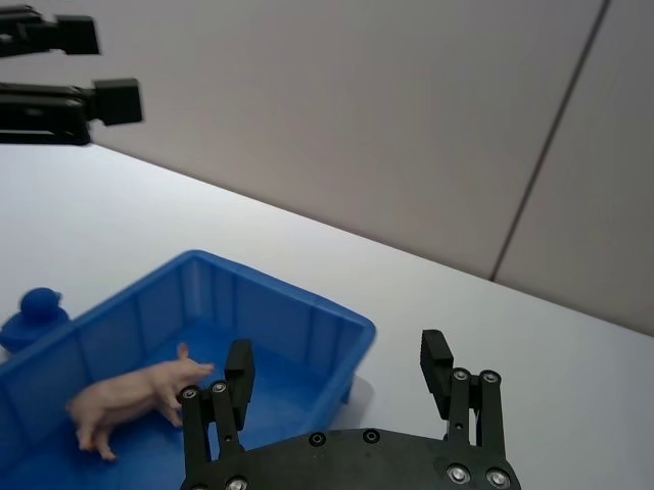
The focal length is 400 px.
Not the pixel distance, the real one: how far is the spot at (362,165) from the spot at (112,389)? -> 36.6 centimetres.
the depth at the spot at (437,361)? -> 15.7 centimetres.
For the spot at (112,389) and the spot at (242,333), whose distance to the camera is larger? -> The spot at (242,333).
